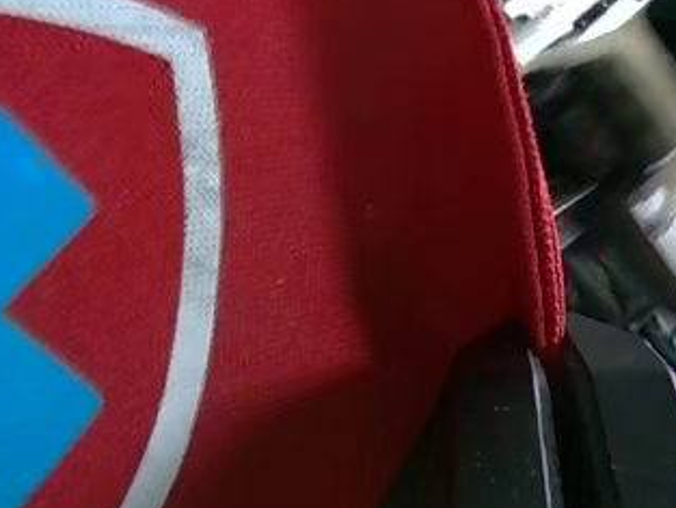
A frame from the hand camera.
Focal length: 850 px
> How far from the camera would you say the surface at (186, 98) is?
9.8 cm
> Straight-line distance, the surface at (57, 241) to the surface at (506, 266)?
4.7 cm
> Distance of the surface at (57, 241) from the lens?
9.3 cm
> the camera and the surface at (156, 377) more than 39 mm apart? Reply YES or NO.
YES
